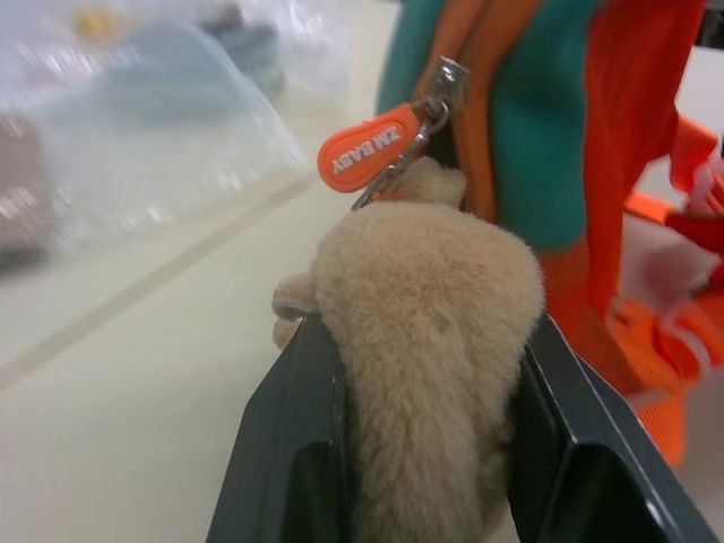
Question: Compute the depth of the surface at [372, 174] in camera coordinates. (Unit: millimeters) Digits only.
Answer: 108

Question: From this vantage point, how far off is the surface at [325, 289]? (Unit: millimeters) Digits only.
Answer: 73

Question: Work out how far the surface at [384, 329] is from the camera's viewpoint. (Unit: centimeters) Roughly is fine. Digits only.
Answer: 7

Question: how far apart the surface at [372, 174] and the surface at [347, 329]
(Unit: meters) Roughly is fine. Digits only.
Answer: 0.05

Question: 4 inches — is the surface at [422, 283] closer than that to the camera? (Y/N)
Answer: Y

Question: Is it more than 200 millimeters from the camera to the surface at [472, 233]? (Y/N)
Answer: N

